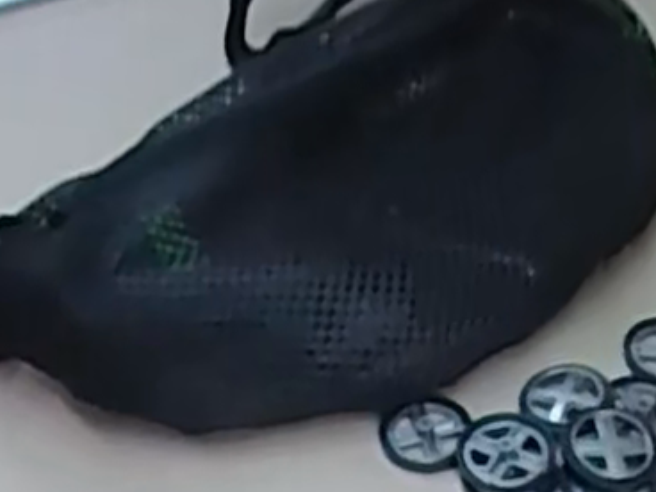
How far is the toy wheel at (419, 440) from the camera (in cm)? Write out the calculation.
Edges: (378, 425), (469, 425)
Real size ≈ 2.7 cm
Size in pixels = 469 - 378 = 91 px
Focal length ≈ 1280 px
Depth = focal length * real size / size in pixels = 1280 * 2.7 / 91 = 38.0 cm
